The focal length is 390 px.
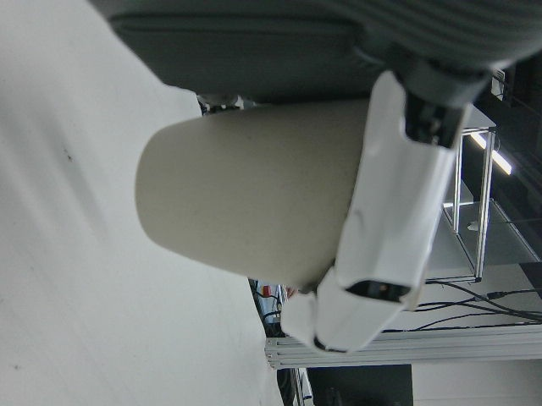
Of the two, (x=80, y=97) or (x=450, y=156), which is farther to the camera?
(x=80, y=97)

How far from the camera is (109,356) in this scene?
1.036ft

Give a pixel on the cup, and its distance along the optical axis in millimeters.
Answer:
(246, 204), 112 millimeters

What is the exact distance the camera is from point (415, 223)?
0.079 metres

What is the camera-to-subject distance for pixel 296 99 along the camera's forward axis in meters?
0.107

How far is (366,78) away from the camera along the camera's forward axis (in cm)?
8.9

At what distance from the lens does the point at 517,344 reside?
704 millimetres

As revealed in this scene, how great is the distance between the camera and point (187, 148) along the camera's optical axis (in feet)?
0.424

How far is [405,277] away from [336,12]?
0.055m

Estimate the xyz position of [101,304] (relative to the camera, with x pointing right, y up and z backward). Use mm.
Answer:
(-137, -83, -313)

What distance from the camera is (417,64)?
0.069m

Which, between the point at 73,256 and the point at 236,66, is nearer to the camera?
the point at 236,66

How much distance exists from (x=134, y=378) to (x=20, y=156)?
213mm

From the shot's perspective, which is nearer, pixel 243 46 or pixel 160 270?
pixel 243 46

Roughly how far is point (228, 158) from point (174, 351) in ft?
1.201

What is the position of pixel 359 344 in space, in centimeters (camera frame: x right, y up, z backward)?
(2.2, -3.7, -10.1)

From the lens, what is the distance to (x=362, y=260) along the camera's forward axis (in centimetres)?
8.5

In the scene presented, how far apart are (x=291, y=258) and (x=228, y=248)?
22 millimetres
